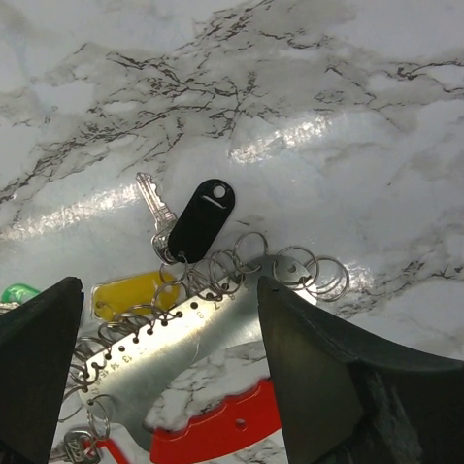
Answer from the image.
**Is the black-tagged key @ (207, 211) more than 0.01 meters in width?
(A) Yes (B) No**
A

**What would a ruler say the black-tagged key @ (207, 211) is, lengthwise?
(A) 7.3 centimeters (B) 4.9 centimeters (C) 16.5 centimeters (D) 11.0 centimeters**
B

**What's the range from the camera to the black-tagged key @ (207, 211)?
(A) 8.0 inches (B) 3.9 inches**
A

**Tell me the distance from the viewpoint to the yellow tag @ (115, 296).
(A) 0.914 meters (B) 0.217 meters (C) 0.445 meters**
B

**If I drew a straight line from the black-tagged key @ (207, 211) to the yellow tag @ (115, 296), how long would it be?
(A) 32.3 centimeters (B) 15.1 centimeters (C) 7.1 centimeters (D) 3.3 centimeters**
C

